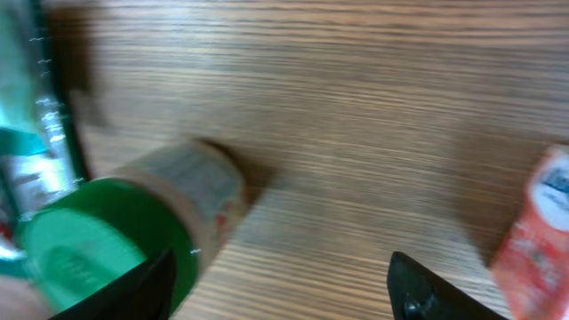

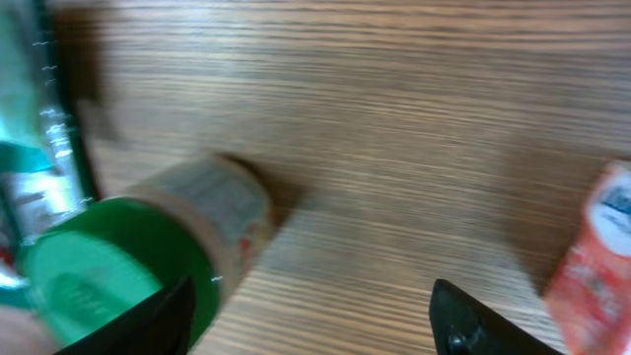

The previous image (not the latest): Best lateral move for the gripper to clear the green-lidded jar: right.
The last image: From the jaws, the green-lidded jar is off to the left as seen in the photo.
